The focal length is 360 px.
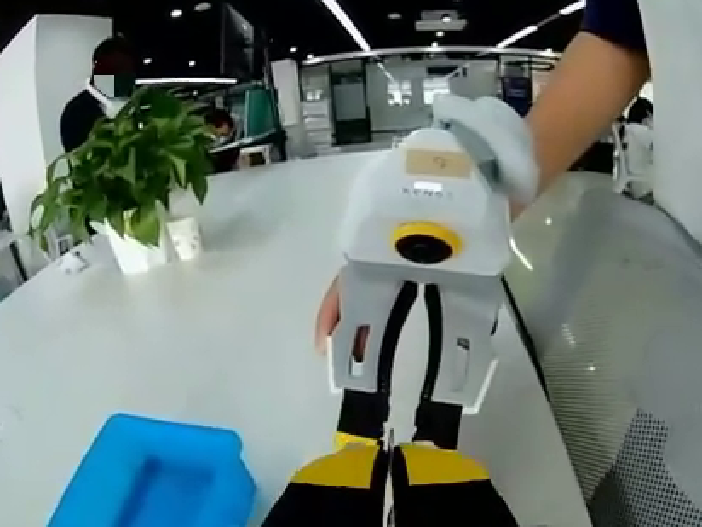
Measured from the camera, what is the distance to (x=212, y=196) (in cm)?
120.6

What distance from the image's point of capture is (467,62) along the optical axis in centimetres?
469.3

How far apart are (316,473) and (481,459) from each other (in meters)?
0.176

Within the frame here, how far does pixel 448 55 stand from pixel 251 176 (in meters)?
4.647

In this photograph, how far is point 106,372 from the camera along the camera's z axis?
34.5 centimetres

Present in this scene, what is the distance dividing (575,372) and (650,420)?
87 millimetres

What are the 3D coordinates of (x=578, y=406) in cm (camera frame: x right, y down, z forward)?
(17.9, 11.3, 22.7)

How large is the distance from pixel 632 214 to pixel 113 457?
0.452 m

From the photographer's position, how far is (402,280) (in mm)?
178

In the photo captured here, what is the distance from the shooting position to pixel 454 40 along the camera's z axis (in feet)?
15.162

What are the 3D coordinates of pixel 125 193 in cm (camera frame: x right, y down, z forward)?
(-38.0, -12.0, 50.9)

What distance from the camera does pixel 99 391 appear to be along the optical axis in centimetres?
31.4

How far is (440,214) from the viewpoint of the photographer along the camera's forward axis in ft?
0.412

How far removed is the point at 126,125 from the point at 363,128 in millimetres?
5136

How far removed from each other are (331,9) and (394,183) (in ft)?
16.486

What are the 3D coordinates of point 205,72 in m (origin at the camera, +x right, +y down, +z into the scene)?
(-2.172, -2.785, 4.413)

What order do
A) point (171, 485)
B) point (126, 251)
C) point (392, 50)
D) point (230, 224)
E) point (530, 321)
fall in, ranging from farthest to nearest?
1. point (392, 50)
2. point (230, 224)
3. point (126, 251)
4. point (530, 321)
5. point (171, 485)

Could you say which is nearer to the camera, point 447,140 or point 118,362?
point 447,140

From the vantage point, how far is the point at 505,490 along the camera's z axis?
18.1cm

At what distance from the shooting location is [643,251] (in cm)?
21.3

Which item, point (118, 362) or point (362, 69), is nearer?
point (118, 362)

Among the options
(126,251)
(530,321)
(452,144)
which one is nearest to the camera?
(452,144)

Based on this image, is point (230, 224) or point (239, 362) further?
point (230, 224)
